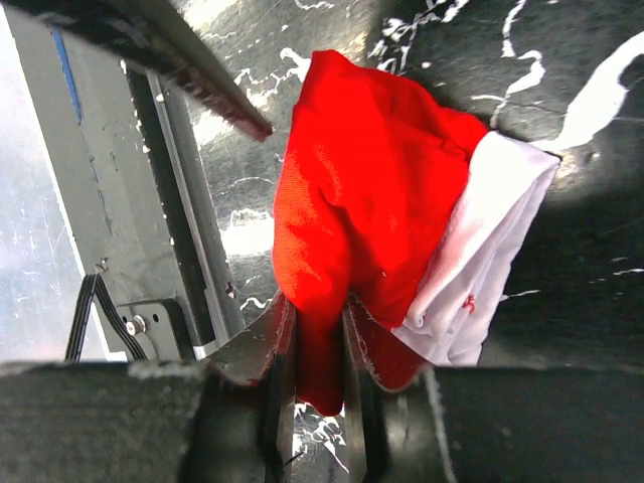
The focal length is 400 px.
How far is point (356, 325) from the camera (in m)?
0.104
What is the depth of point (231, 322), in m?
0.254
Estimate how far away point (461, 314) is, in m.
0.131
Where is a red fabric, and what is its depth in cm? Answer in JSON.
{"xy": [374, 175], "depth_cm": 11.2}
